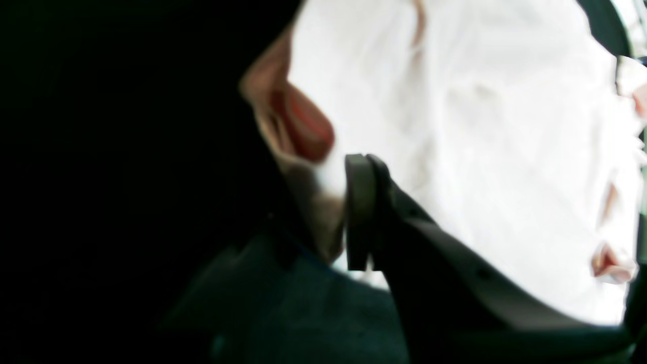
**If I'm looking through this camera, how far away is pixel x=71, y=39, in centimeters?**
About 7.4 centimeters

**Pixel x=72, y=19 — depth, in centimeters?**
About 7.4 centimeters

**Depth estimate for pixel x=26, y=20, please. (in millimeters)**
About 70 millimeters

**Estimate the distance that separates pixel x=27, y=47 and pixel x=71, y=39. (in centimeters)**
About 1.0 centimeters

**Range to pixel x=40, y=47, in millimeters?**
About 71 millimeters

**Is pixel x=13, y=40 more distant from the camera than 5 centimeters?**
Yes

